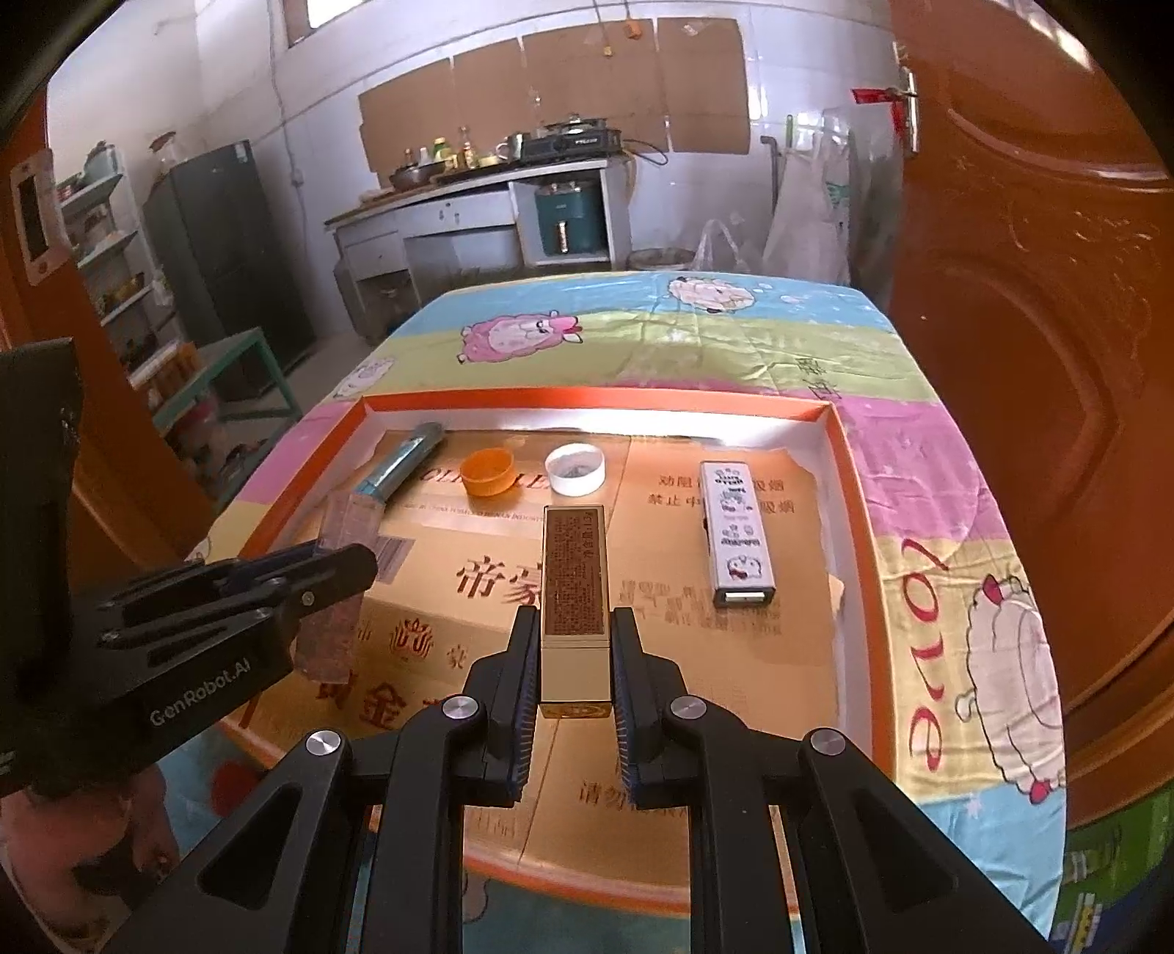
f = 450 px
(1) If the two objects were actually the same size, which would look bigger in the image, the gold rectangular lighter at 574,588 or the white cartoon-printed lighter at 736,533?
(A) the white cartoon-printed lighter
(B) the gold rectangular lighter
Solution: B
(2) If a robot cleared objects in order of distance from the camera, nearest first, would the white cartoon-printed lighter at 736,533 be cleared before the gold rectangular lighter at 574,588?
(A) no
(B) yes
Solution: A
